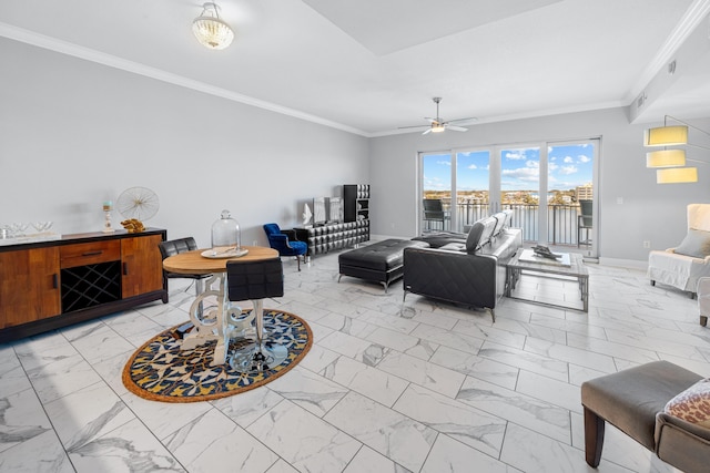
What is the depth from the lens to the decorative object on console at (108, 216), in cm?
348.8
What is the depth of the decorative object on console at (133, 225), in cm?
354.7
